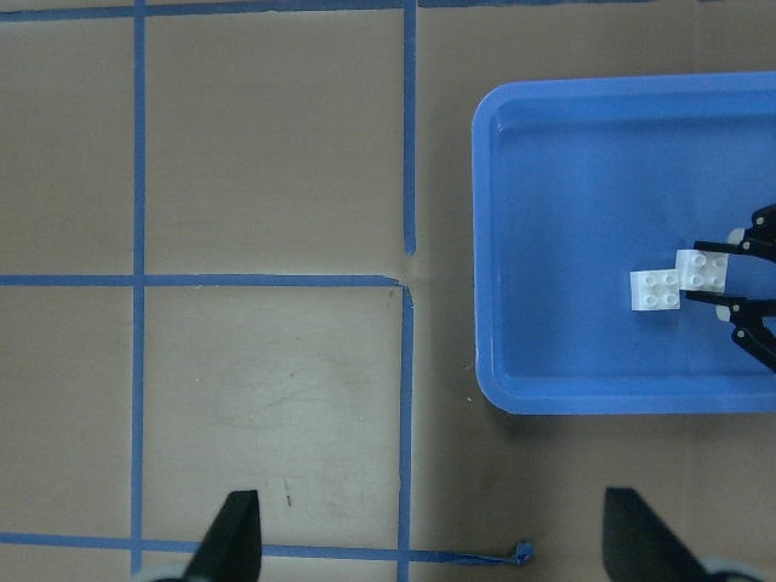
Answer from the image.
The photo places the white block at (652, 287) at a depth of 45.7cm.
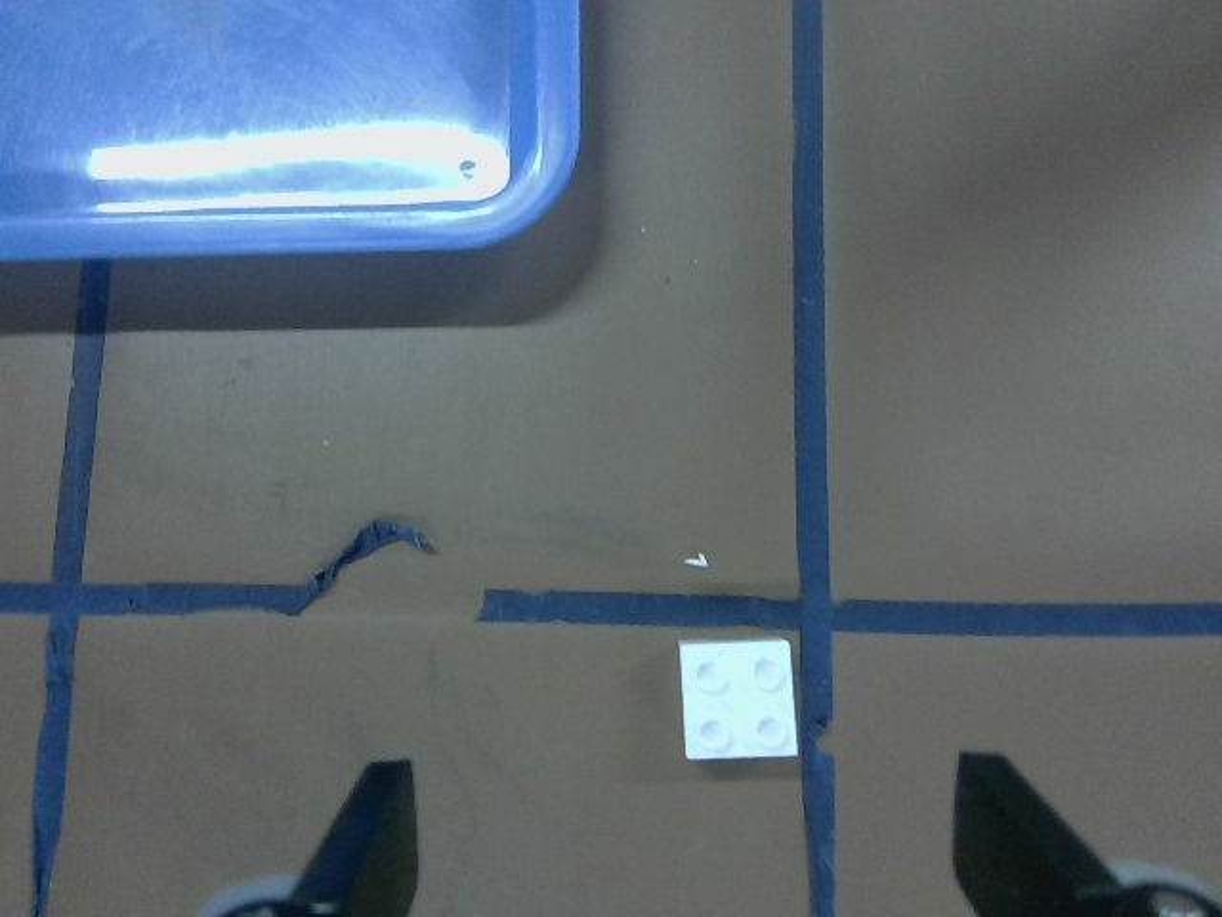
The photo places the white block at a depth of 25.1cm.
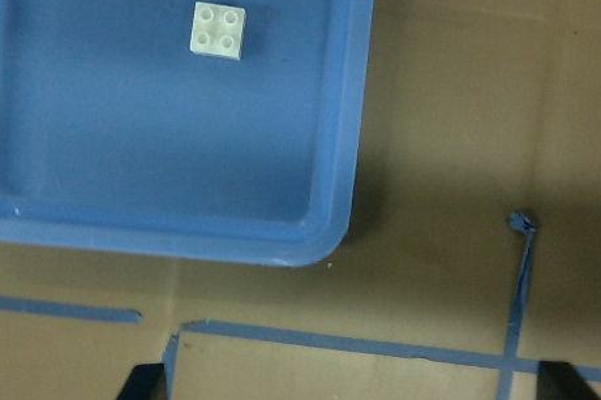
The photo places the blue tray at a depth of 41.2cm.
